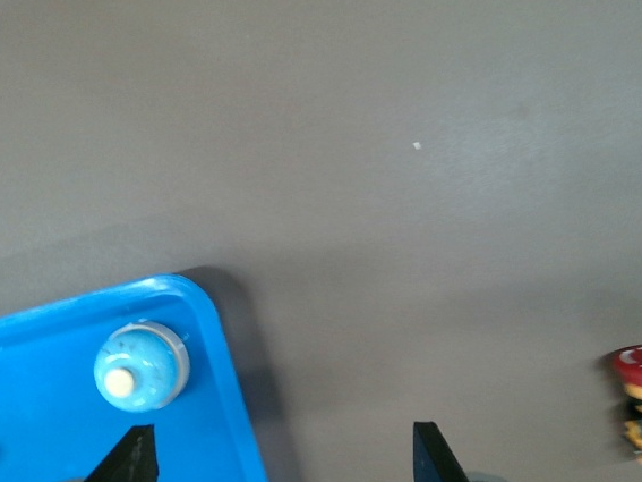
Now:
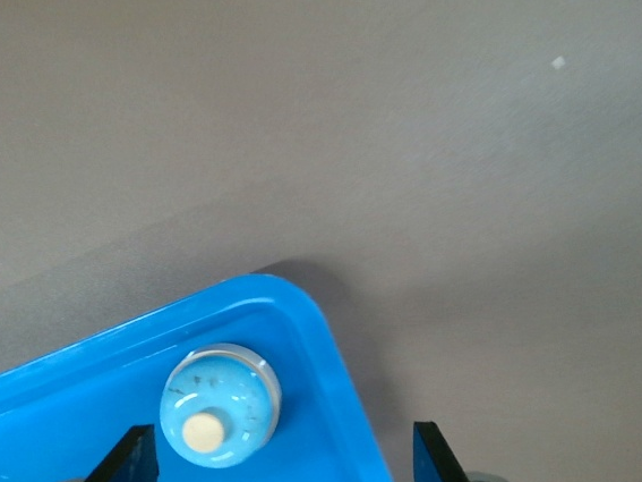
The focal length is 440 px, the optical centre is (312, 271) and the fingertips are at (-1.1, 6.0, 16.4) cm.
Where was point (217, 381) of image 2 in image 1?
[135, 348]
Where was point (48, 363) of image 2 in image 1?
[18, 318]
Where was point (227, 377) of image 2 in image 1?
[143, 346]
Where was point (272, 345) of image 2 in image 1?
[187, 328]
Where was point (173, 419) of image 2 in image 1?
[102, 370]
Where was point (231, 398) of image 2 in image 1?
[143, 362]
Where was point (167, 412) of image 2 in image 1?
[99, 365]
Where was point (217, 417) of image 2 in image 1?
[131, 374]
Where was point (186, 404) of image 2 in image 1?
[112, 361]
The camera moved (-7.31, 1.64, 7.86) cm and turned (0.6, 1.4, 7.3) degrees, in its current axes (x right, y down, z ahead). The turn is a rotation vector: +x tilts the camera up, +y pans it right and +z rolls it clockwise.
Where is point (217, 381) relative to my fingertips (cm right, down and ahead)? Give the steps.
In image 1: (135, 348)
Lens distortion: small
With the camera's turn undone = (135, 348) rotated by (-0.6, -1.4, -7.3) degrees = (134, 376)
Disparity in x = 134 - 217 = -83 px
Pixels from centre = 134 - 312 = -178 px
Depth = (focal length * move right - pixels from centre * move ahead) / disparity = (440 * (-7.31) - (-178) * 7.86) / (-83) = (-3216.4 - (-1399.08)) / (-83) = -1817.32 / (-83) = 21.9 cm
Right of the camera = (x - centre x) * depth / focal length = (217 - 312) * 21.9 / 440 = -4.7 cm
Down from the camera = (y - centre y) * depth / focal length = (381 - 271) * 21.9 / 440 = 5.5 cm
Offset = (right, down, depth) - fingertips = (-4.7, 5.5, 21.9) - (-1.1, 6.0, 16.4) = (-3.6, -0.5, 5.5) cm
Between the fingers? no
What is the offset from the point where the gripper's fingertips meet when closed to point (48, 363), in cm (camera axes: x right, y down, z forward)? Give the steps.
In image 1: (18, 318)
Lens distortion: small
With the camera's turn undone = (18, 318) rotated by (-0.6, -1.4, -7.3) degrees = (11, 362)
Disparity in x = 11 - 48 = -37 px
Pixels from centre = 11 - 312 = -301 px
Depth = (focal length * move right - pixels from centre * move ahead) / disparity = (440 * (-7.31) - (-301) * 7.86) / (-37) = (-3216.4 - (-2365.86)) / (-37) = -850.54 / (-37) = 23.0 cm
Right of the camera ≈ -14.0 cm
Down from the camera ≈ 4.9 cm
Offset = (right, down, depth) - fingertips = (-14.0, 4.9, 23.0) - (-1.1, 6.0, 16.4) = (-12.9, -1.1, 6.6) cm
Between the fingers? no
